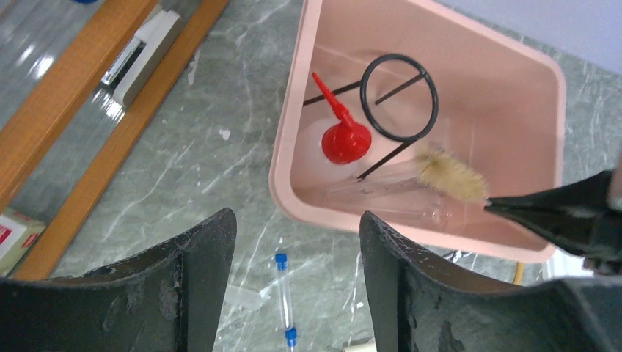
How much approach distance remains between the fingertips and the brush near column 446, row 174? I need it in centimeters. Round it. Answer in JSON.
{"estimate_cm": 6}
Do we move right or left to line up with the brush near column 446, row 174? Answer in JSON.
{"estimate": "right"}
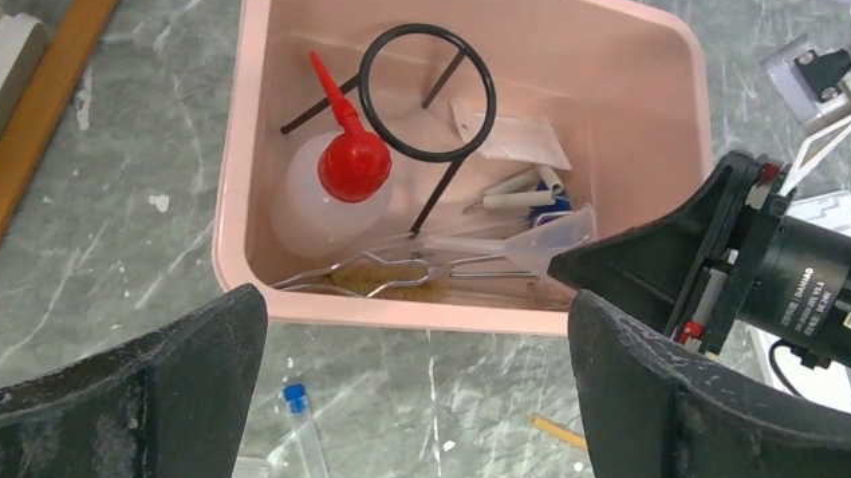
How much approach distance remains between the fingertips and the pink bin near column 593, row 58? I need it in centimeters. Round it. Answer in JSON.
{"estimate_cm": 28}
Do we move right or left to line up with the funnel? Answer in JSON.
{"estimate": "right"}
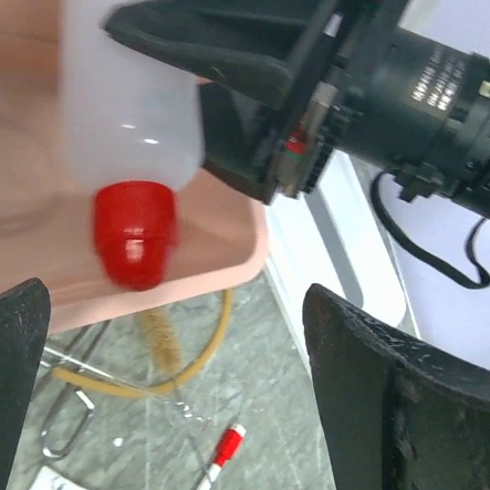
How much approach distance remains between the fingertips and the bottle? I need it in centimeters. Round it. Answer in JSON.
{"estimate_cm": 7}
Do we move right or left to line up with the bottle? Answer in JSON.
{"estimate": "left"}
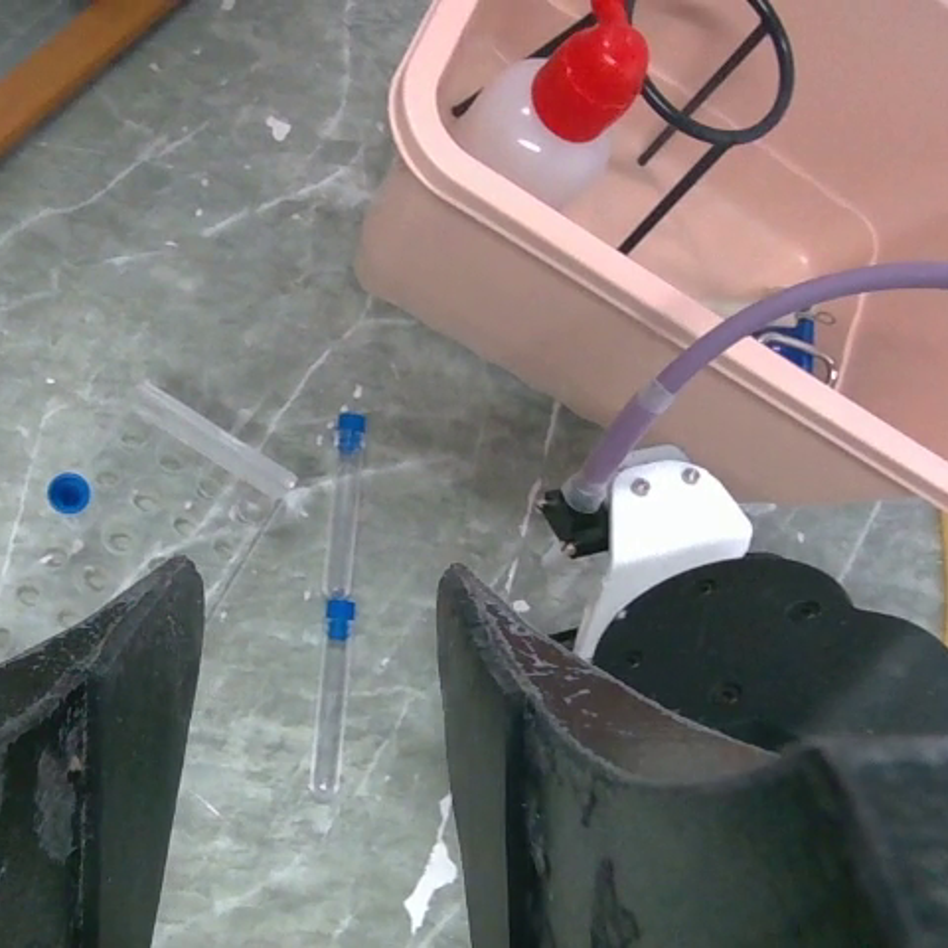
How much approach distance remains between the fingertips and the red-capped bottle? I need it in centimeters. Round it. Answer in JSON.
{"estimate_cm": 22}
Do we move right or left to line up with the red-capped bottle? Answer in JSON.
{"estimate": "right"}
